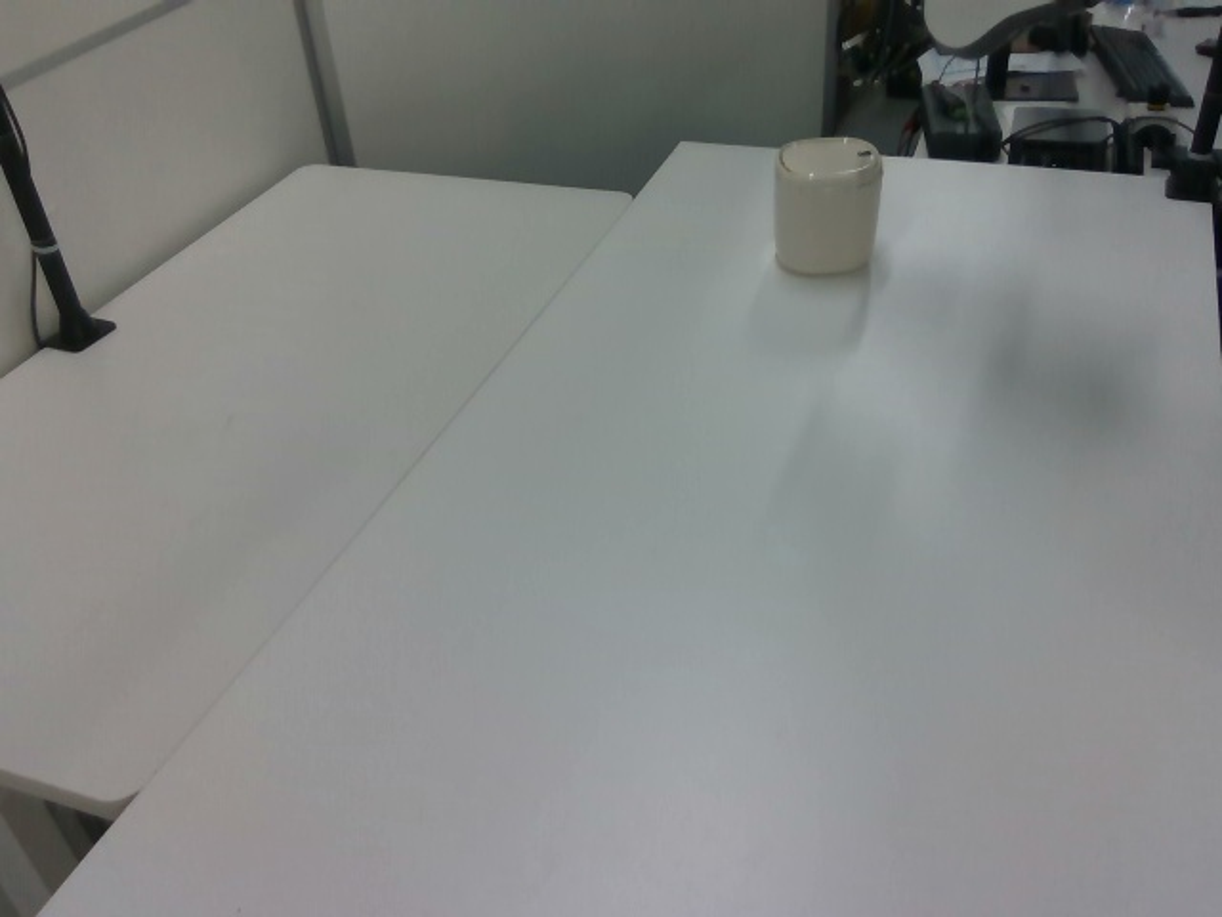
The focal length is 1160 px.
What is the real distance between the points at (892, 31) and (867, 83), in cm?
11.1
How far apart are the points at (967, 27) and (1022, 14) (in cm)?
5.2
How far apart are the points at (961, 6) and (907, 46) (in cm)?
24.9
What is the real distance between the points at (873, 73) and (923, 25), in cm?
11.0
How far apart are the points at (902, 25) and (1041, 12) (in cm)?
24.4
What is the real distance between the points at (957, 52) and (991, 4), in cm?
6.4
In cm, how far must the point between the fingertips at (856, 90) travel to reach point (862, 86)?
2.5
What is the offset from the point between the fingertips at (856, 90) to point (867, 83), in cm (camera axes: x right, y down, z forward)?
0.7, 0.1, -3.1
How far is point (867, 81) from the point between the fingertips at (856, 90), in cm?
3.6
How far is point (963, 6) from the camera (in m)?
1.078
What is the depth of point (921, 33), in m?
1.273
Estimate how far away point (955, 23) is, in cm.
109.1
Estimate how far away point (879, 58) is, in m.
1.329
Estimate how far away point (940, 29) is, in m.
1.108
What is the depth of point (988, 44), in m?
1.095
